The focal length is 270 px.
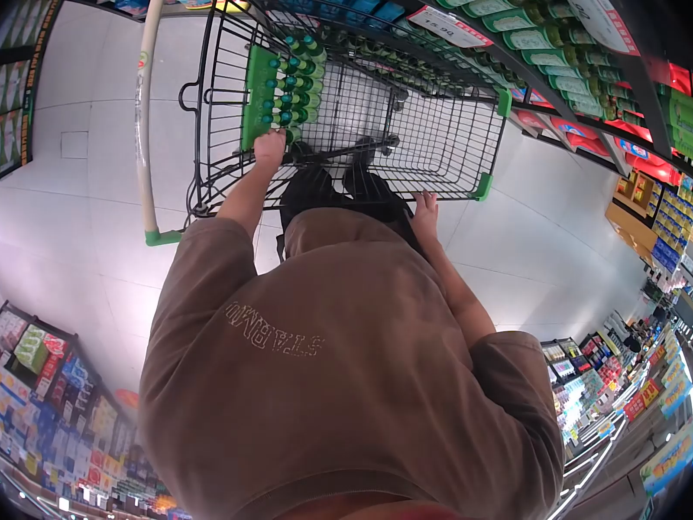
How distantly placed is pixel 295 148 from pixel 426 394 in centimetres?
75.1

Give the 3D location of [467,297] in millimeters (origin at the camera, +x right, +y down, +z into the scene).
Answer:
(220, 69, 448)

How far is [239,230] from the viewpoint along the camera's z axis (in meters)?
0.341

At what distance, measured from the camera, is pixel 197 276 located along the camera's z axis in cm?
25.2

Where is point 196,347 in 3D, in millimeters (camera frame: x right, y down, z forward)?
(-124, 73, 188)

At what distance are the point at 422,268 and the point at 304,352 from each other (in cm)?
28.0

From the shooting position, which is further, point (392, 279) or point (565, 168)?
point (565, 168)

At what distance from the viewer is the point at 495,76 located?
1.655ft

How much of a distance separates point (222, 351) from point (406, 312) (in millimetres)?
240

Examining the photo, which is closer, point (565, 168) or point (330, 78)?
point (330, 78)

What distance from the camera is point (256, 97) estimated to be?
0.519 metres

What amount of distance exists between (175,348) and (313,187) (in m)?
1.053

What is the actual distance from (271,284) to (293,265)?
48mm

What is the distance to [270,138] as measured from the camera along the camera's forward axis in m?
0.539

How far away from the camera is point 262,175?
0.476 m

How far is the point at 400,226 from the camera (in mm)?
578

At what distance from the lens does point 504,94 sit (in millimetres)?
521

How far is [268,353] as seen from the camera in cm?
22.0

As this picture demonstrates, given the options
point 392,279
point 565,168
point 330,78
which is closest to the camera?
point 392,279

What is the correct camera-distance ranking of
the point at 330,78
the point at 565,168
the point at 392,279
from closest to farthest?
1. the point at 392,279
2. the point at 330,78
3. the point at 565,168

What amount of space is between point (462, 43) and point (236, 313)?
1.905 feet

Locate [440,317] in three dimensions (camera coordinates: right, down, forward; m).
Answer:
(0.138, 0.084, 0.369)
